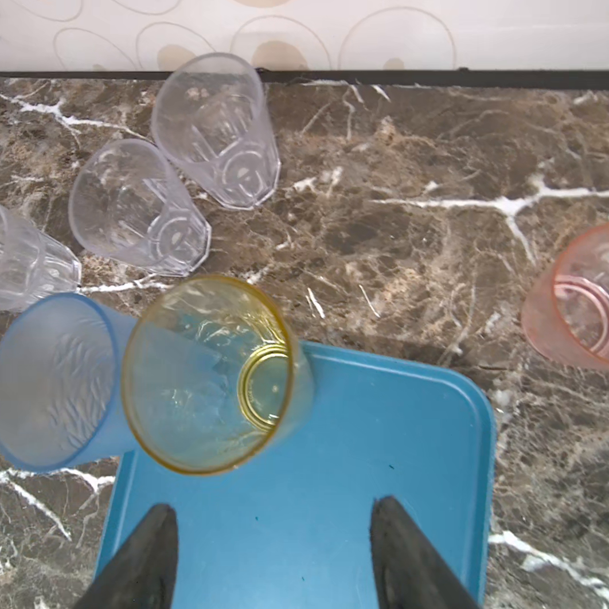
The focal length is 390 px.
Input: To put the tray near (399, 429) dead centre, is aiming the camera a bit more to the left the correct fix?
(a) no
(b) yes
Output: a
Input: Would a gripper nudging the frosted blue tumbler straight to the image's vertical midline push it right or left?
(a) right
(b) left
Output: a
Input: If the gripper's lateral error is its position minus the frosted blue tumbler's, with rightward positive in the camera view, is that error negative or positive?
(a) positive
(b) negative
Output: a
